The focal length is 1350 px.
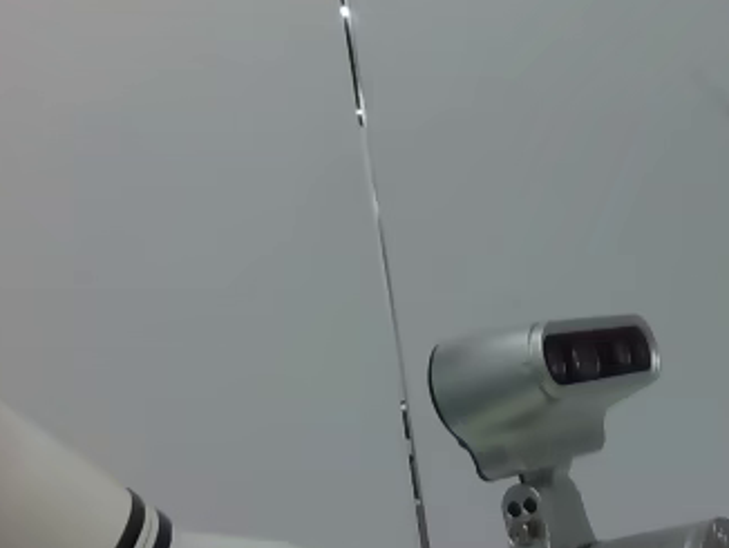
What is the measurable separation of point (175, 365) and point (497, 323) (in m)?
0.185

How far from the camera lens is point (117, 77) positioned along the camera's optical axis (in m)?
0.802

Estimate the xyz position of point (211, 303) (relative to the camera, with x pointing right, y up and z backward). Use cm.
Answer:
(-8.6, -1.6, -78.6)

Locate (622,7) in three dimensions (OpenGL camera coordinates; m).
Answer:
(0.163, 0.169, -0.841)

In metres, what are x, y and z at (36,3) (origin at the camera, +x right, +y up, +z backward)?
(-0.187, 0.156, -0.804)

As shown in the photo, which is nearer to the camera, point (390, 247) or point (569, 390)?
point (569, 390)

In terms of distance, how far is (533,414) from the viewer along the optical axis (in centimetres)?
46.8

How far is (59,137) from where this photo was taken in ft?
2.599

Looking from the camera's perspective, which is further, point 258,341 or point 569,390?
point 258,341

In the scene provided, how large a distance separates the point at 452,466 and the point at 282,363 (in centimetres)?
11.4

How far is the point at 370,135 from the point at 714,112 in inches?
8.60

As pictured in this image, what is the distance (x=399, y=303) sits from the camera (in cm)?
79.7

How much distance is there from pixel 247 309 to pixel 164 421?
0.076 m

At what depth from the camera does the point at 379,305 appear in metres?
0.794

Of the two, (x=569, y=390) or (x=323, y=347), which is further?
(x=323, y=347)

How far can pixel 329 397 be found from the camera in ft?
2.570

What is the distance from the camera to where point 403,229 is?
804 mm

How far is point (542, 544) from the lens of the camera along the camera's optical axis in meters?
0.462

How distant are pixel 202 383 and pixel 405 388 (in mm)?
114

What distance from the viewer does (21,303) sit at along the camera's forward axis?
775 mm

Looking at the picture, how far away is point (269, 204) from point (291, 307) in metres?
0.062
